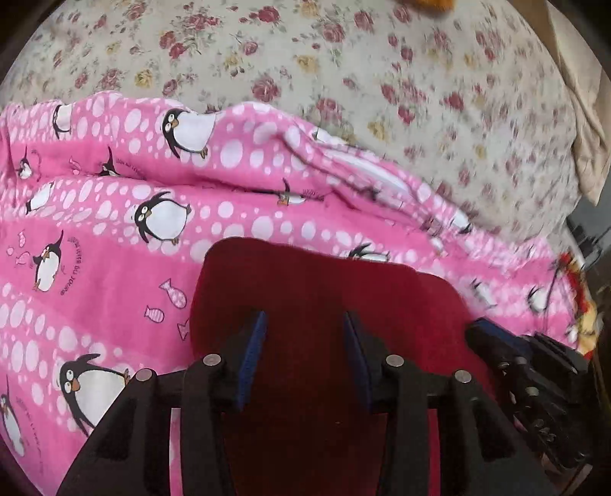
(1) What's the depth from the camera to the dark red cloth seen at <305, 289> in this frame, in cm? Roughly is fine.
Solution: 13 cm.
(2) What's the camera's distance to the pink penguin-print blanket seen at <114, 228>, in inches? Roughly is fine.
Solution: 6 in.
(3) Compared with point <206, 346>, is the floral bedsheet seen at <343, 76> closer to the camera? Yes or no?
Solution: No.
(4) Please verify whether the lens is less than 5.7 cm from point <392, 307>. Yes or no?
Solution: No.
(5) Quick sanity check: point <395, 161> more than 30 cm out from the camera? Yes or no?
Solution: No.
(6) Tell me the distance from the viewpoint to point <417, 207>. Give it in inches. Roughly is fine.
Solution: 9 in.
